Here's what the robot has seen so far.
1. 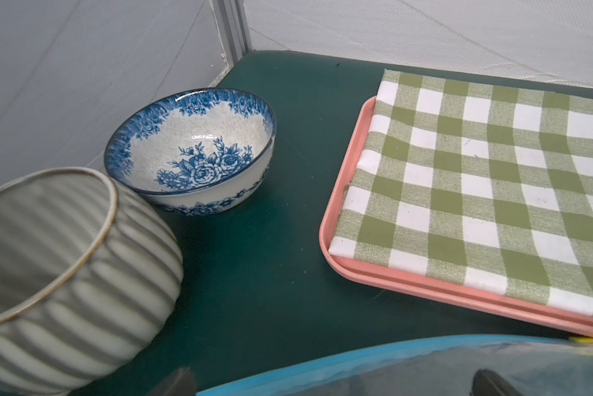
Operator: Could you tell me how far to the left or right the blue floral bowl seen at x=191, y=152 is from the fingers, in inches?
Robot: left: 4.9
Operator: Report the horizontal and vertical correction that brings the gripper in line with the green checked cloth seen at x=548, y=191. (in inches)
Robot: right: 6.4, up: 0.5
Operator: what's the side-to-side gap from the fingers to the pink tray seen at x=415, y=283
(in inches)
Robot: right: 2.0
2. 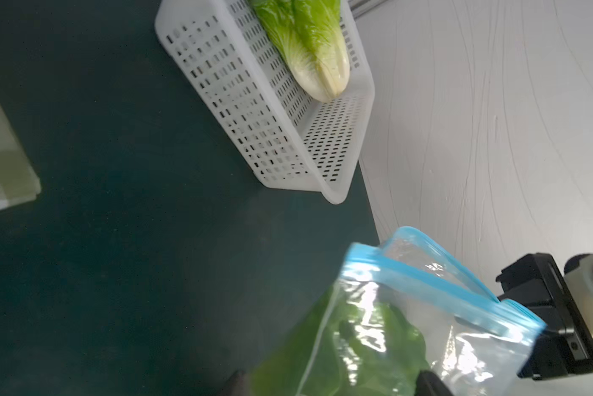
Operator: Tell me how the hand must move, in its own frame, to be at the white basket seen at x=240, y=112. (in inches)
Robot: left: 3.6, up: 2.2, forward: 9.1
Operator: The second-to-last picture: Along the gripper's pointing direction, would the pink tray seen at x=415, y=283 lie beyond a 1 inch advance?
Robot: Yes.
